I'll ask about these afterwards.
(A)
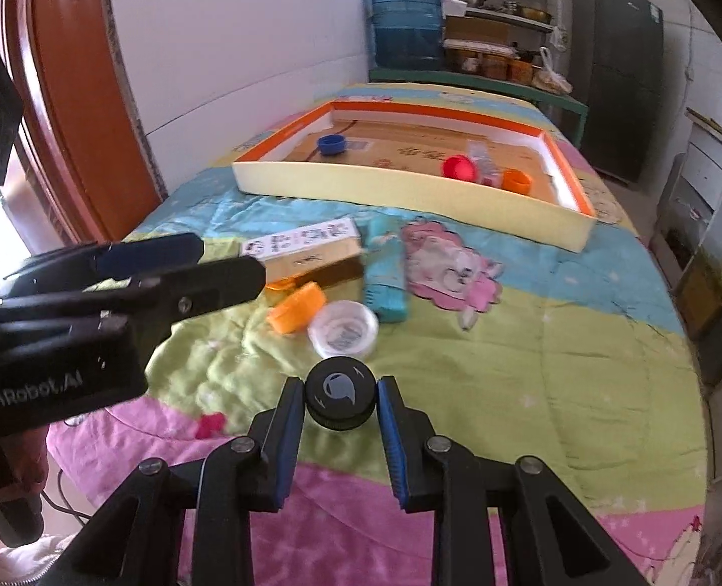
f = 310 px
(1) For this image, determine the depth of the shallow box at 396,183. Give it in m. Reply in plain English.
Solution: Roughly 0.213 m from the viewpoint.
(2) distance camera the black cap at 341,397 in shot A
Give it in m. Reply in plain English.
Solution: The depth is 0.114 m.
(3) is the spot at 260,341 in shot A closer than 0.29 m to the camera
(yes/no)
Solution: yes
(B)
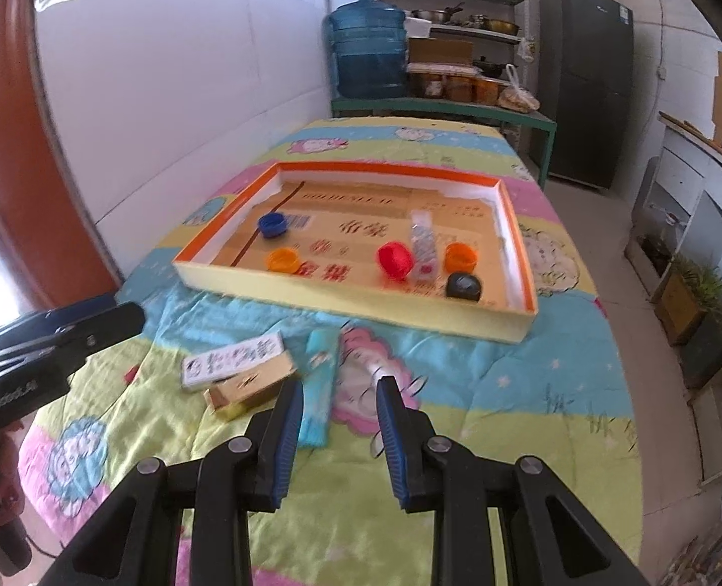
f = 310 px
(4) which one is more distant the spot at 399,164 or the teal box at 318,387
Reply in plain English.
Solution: The spot at 399,164 is the farther one.
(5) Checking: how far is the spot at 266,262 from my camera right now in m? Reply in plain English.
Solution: The depth is 0.283 m.
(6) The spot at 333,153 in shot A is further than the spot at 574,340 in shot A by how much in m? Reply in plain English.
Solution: About 0.155 m further away.
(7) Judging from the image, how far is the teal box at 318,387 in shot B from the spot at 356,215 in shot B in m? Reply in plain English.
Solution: I'd say 0.207 m.
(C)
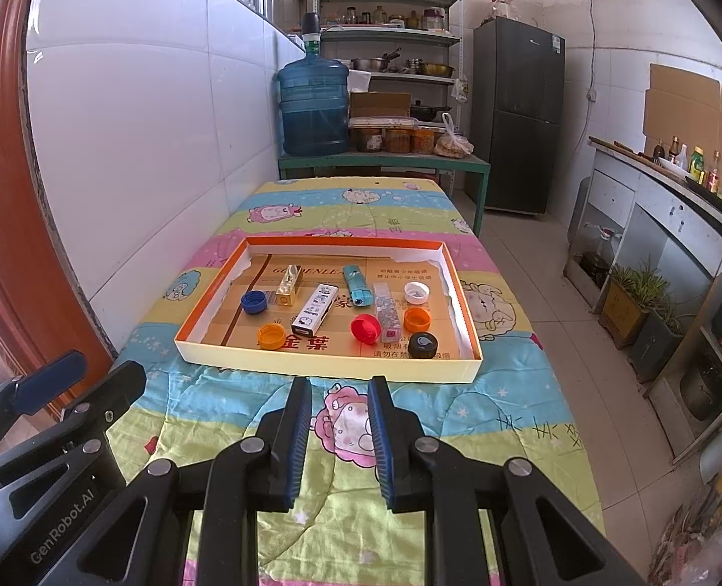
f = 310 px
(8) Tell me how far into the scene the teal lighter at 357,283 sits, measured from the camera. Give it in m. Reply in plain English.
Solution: The camera is 0.378 m from the teal lighter at 357,283.
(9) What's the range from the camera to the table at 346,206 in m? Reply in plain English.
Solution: Around 0.645 m.
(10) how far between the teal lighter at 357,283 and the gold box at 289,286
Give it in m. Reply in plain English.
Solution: It's about 0.082 m.
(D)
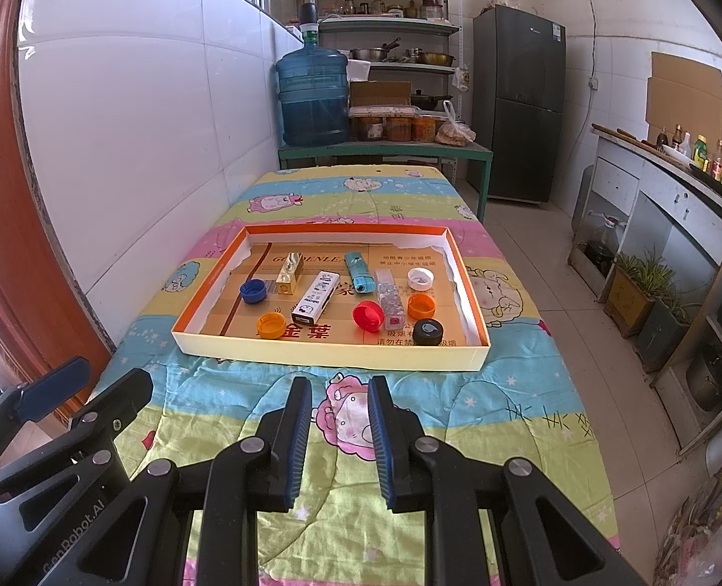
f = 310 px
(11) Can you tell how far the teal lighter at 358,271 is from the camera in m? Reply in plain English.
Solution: Estimated at 0.364 m.
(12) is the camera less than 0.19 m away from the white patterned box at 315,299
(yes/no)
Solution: no
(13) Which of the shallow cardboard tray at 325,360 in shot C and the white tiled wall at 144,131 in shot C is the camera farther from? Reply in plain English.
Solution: My answer is the white tiled wall.
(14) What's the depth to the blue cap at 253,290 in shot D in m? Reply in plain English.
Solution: It's about 0.343 m away.
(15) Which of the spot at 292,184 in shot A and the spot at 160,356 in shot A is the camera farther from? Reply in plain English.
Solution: It's the spot at 292,184 in shot A.
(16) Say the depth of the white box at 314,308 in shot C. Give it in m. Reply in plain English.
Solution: That's 0.341 m.
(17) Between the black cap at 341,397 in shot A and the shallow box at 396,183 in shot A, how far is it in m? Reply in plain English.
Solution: ~0.158 m
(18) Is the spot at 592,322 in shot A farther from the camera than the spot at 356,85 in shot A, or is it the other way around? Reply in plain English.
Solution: The more distant is the spot at 356,85 in shot A.
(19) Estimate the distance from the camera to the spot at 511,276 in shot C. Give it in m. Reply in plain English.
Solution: The spot at 511,276 in shot C sits about 1.409 m away.
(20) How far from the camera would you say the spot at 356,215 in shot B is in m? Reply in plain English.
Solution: It's 0.330 m away.
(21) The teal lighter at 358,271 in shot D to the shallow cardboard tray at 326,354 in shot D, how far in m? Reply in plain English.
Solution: About 0.132 m apart.
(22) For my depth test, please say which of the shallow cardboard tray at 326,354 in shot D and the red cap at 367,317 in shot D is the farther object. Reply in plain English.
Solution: It would be the red cap.
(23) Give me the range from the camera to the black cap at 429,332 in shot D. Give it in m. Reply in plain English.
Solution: The depth is 0.291 m.
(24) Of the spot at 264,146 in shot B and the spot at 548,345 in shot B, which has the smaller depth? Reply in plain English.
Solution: It's the spot at 548,345 in shot B.
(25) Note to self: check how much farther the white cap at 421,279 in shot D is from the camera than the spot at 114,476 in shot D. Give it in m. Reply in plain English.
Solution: That's about 0.314 m.
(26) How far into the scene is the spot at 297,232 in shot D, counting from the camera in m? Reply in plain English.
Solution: Close to 0.440 m.
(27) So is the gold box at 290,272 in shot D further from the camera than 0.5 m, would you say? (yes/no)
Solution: no
